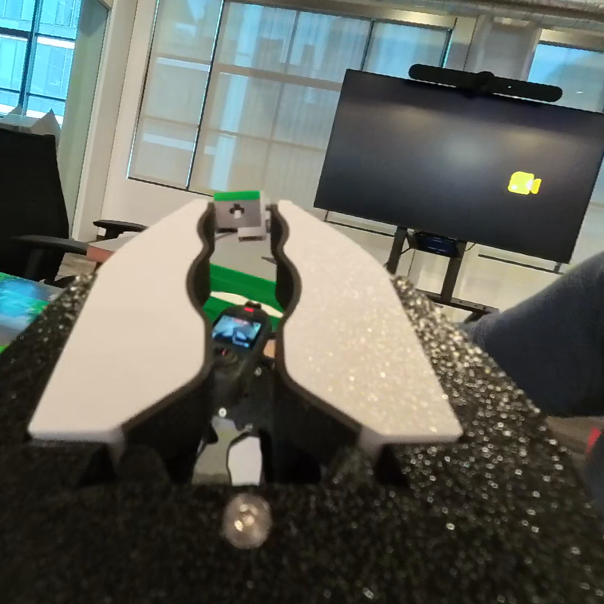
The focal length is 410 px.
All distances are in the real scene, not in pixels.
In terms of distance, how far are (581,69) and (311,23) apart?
8.222ft

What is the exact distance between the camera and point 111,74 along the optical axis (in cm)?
366.2

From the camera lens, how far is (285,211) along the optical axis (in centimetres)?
11.7

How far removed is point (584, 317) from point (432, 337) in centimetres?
37.5

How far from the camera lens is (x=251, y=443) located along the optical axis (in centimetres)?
34.3

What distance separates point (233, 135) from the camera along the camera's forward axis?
410.3cm

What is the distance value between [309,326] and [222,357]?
0.191 meters

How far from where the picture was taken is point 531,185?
9.218 feet

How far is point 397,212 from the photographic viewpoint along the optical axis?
2.879 m

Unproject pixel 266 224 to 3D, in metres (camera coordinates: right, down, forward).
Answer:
(-0.012, -0.026, 0.132)

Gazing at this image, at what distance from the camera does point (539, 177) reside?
9.172 feet

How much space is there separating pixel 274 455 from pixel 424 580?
300 mm

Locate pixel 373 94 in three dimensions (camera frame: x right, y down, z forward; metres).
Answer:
(0.471, -1.404, 2.667)

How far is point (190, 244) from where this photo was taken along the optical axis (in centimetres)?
10.0

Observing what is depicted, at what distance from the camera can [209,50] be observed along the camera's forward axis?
388.5cm

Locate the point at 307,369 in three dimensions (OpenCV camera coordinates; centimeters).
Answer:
(0.0, 1.1, 7.7)
